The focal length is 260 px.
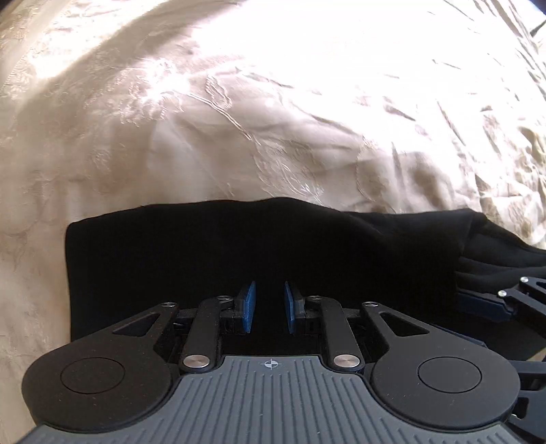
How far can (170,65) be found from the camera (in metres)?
0.222

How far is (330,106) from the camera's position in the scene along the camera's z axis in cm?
21.2

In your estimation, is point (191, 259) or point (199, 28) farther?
point (199, 28)

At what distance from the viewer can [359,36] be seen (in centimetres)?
24.6

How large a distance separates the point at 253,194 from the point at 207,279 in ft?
0.243

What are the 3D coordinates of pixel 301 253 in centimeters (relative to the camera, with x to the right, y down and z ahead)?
(1.8, 1.6, 15.3)

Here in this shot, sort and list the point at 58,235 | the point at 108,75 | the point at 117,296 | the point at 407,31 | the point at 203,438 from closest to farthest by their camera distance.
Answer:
the point at 203,438
the point at 117,296
the point at 58,235
the point at 108,75
the point at 407,31

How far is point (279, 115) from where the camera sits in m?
0.207

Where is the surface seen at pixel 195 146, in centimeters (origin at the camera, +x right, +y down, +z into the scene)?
(-6.6, -6.9, 20.1)

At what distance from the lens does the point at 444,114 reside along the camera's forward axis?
0.223 metres

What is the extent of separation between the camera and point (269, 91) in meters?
0.213

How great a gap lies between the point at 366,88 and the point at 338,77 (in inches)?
1.24

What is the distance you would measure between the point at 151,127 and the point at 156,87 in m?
0.054

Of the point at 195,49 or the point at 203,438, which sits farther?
the point at 195,49

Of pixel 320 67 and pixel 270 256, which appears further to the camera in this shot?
pixel 320 67

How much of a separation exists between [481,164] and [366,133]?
16.0 centimetres

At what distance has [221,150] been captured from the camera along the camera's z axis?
7.87 inches

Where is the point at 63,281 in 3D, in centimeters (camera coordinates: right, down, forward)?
(-19.9, 5.1, 17.6)

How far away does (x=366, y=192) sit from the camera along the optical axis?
0.649 feet

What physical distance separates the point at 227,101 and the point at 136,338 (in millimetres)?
209

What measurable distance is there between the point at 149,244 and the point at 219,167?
8.2cm

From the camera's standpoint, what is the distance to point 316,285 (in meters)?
0.153

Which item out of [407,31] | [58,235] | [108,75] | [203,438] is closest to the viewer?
[203,438]
